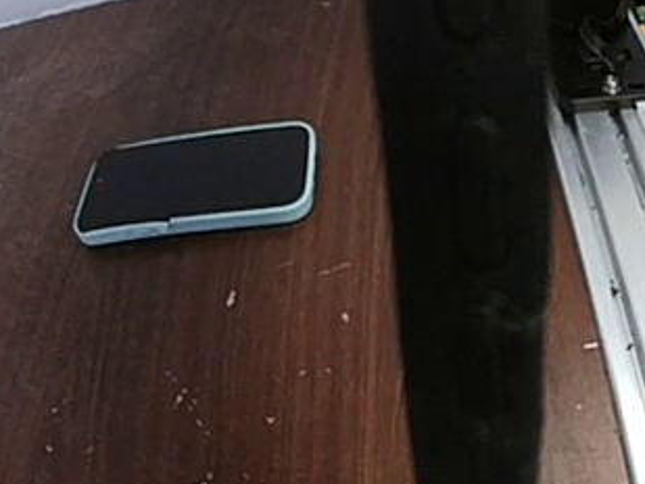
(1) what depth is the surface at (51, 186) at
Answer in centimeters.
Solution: 46.9 centimetres.
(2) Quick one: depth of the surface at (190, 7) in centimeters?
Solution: 59.7 centimetres.
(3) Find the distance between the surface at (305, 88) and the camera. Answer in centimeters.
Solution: 48.0 centimetres.
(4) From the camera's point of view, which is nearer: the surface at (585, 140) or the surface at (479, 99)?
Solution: The surface at (479, 99).
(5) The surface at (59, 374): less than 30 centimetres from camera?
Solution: Nope.
